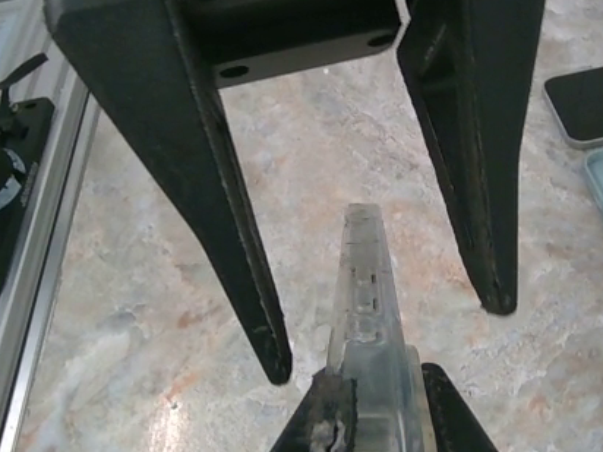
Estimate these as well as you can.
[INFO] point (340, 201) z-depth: 40.9 cm
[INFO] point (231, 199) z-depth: 10.5 cm
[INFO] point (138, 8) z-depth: 9.4 cm
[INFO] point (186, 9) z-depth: 10.9 cm
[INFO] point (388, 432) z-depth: 7.5 cm
